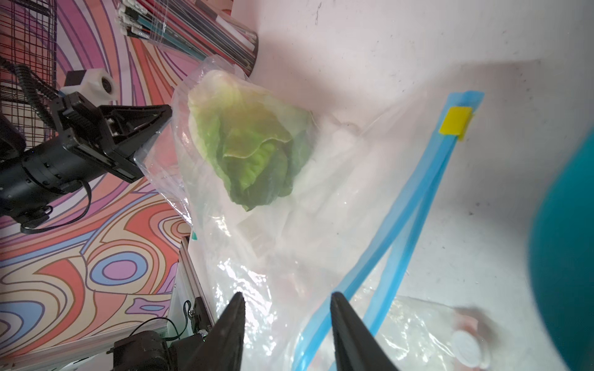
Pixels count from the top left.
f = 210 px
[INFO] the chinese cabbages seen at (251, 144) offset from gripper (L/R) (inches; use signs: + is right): -1.3
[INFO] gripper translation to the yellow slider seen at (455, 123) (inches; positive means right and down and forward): +3.8, -2.5, +2.4
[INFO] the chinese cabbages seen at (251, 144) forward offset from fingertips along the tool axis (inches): 4.7
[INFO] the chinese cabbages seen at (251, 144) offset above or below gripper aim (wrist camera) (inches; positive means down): -1.4
